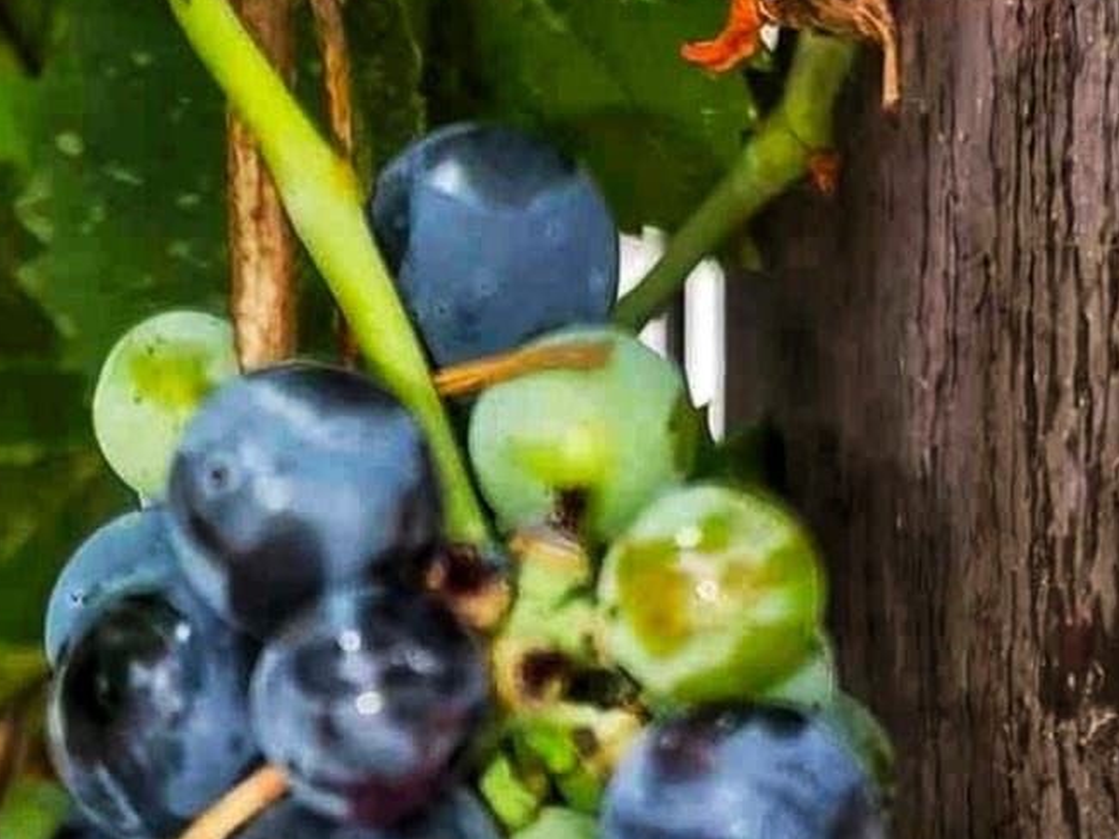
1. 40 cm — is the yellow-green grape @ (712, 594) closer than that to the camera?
Yep.
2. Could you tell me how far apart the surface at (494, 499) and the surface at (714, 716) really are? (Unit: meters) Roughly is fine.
0.02
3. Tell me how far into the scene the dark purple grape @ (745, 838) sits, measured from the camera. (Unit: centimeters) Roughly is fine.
21
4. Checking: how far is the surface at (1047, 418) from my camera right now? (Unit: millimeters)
252
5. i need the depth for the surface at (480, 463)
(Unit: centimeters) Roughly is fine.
22
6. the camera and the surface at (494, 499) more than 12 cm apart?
Yep.
